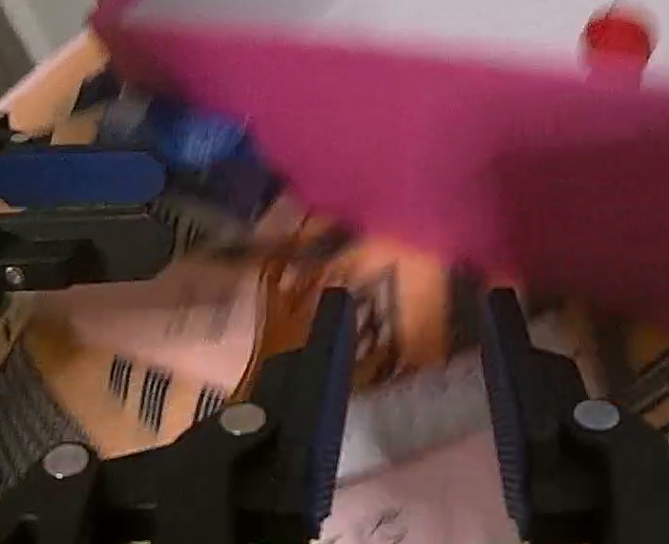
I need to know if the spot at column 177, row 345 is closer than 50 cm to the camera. Yes.
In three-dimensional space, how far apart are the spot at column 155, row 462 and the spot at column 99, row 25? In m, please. 0.233 m.
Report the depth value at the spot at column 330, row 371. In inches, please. 3.9 in.
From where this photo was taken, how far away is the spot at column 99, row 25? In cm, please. 24.7 cm.
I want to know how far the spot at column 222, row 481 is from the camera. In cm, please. 7.5 cm.
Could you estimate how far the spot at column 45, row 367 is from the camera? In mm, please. 266 mm.
